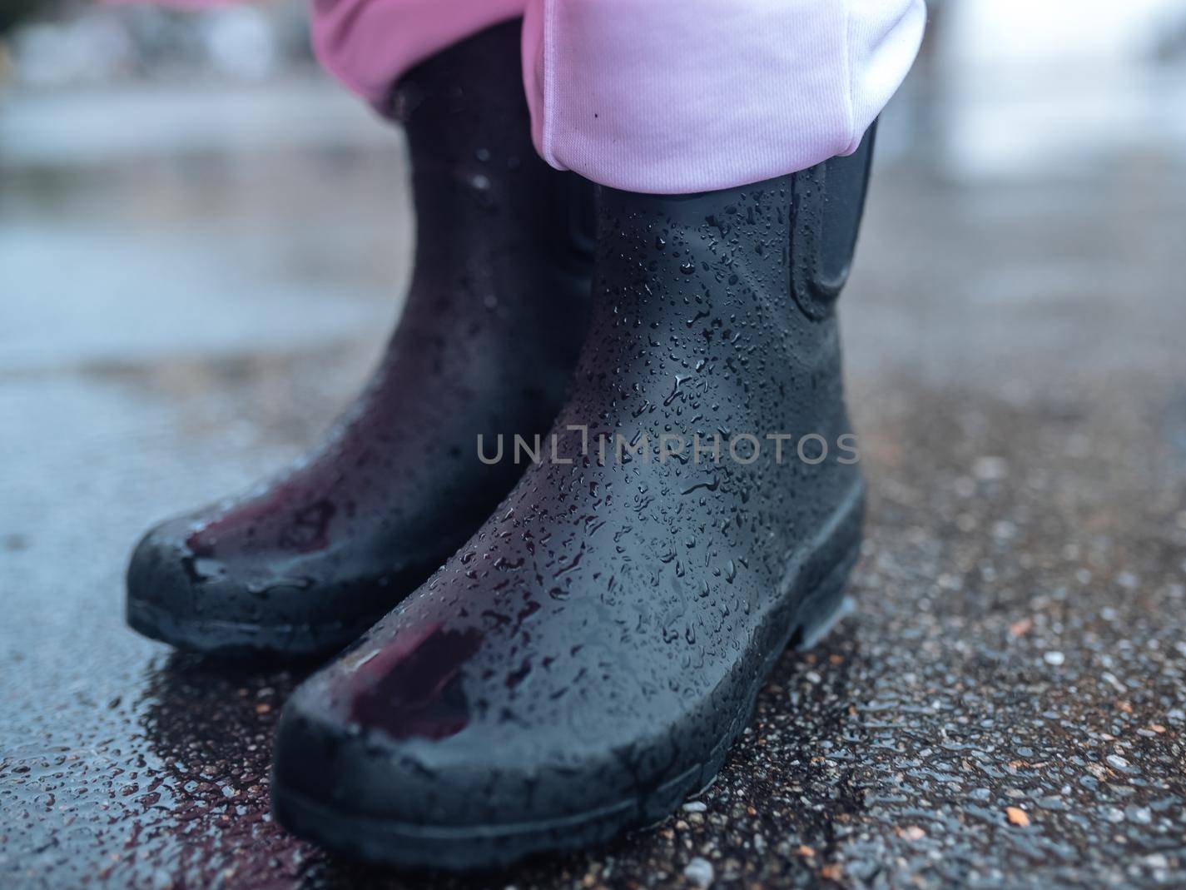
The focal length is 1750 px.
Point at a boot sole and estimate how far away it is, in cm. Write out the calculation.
Pixel: (599, 819)
Endpoints: (364, 859), (847, 608)
Span in the image = √((847 - 364)² + (859 - 608)²) = 544 px
Physical span ≈ 15.1 cm
Depth = focal length · physical span / span in the image = 1750 · 15.1 / 544 = 48.6 cm
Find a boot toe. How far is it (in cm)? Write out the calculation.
Pixel: (444, 777)
Endpoints: (276, 753), (672, 809)
Span in the image = √((672 - 276)² + (809 - 753)²) = 400 px
Physical span ≈ 10.9 cm
Depth = focal length · physical span / span in the image = 1750 · 10.9 / 400 = 47.7 cm
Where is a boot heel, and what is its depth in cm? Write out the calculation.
Pixel: (825, 605)
Endpoints: (798, 650), (858, 548)
Span in the image = √((858 - 798)² + (650 - 548)²) = 118 px
Physical span ≈ 4.3 cm
Depth = focal length · physical span / span in the image = 1750 · 4.3 / 118 = 63.8 cm
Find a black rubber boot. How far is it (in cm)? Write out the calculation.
Pixel: (614, 556)
Endpoints: (406, 865), (870, 151)
Span in the image = √((870 - 406)² + (865 - 151)²) = 852 px
Physical span ≈ 25.6 cm
Depth = focal length · physical span / span in the image = 1750 · 25.6 / 852 = 52.6 cm
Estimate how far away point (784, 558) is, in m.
0.578
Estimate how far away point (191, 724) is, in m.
0.576
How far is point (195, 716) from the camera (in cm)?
58.2
